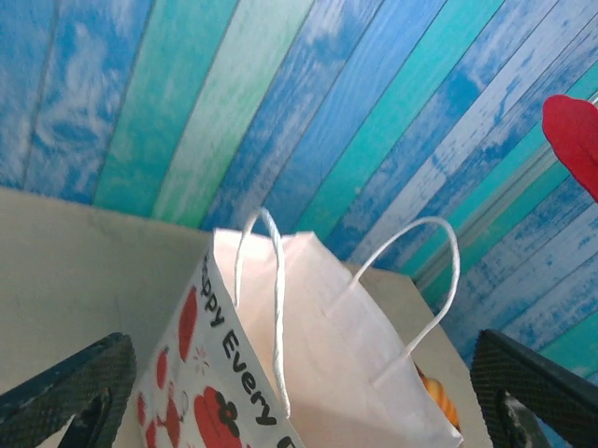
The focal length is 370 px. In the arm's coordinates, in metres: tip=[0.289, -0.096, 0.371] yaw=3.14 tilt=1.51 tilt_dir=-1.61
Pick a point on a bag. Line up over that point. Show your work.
Bag: pixel (220, 385)
Going straight down, the gripper lands: below the picture
Offset right in the picture ≈ 0.022 m
Offset up in the picture ≈ 0.085 m
Picture right, in the arm's axes = (cos(yaw), sin(yaw)) = (cos(3.14), sin(3.14)) = (-1.000, 0.002)
Picture up, in the arm's axes = (-sin(yaw), cos(yaw)) = (-0.002, -1.000)
Move = offset right × picture right + offset up × picture up = 0.022 × (-1.000, 0.002) + 0.085 × (-0.002, -1.000) = (-0.022, -0.085) m
New position = tip + move = (0.289, -0.096) + (-0.022, -0.085) = (0.267, -0.181) m
Distance to move = √((-0.022)² + (-0.085)²) = 0.088 m
Lined up already (within 0.02 m)? 0.088 ≥ 0.02, so no
